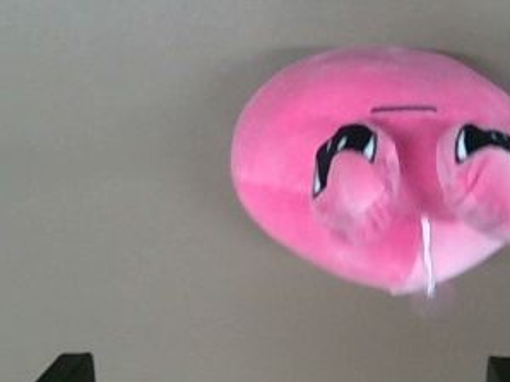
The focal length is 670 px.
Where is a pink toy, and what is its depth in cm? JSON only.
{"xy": [385, 163], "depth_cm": 31.2}
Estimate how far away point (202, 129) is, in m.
0.490
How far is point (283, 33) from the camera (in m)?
0.472
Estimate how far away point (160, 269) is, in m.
0.515
